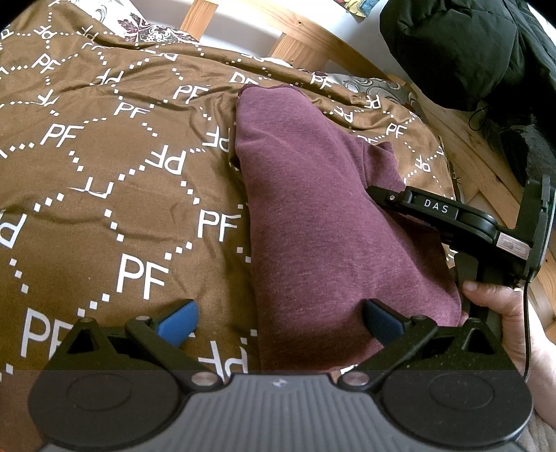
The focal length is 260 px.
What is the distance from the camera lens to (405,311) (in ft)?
0.498

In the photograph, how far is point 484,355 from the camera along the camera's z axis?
5.5cm

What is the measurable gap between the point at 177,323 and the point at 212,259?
0.066m

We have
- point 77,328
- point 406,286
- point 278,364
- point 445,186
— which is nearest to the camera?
point 77,328

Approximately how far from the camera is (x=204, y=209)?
0.614 feet

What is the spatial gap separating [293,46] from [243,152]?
38.2cm

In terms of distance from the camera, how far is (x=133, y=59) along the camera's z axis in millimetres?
191

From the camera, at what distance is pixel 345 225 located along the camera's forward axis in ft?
0.530

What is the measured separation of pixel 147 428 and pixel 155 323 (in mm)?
62

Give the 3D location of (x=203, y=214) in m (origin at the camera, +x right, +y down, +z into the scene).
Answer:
(-0.058, -0.020, 0.185)

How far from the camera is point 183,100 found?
0.715 ft

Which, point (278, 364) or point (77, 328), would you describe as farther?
point (278, 364)

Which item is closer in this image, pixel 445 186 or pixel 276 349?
pixel 276 349

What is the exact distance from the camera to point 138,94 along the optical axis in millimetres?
194

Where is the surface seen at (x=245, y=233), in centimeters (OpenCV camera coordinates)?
(-2.7, -0.6, 19.5)

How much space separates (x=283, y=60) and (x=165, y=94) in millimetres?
328

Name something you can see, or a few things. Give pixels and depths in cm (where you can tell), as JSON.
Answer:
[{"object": "brown blanket", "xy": [104, 208], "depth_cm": 13.9}, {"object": "maroon garment", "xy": [312, 216], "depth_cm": 15.8}, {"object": "black jacket", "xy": [468, 52]}]

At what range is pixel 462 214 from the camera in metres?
0.161
